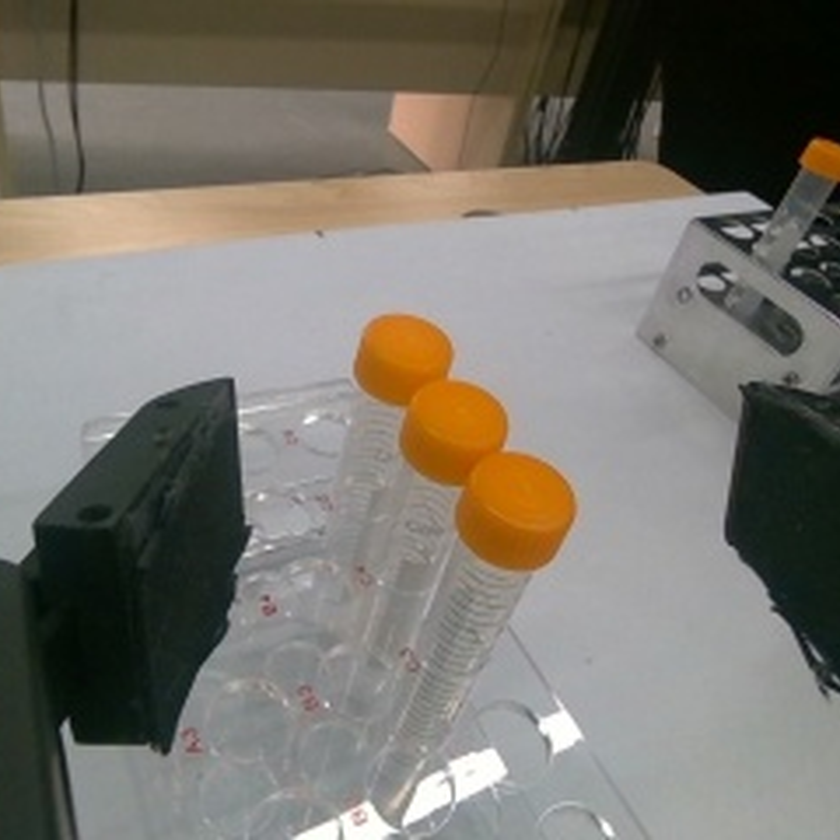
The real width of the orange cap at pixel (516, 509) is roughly 2 centimetres.
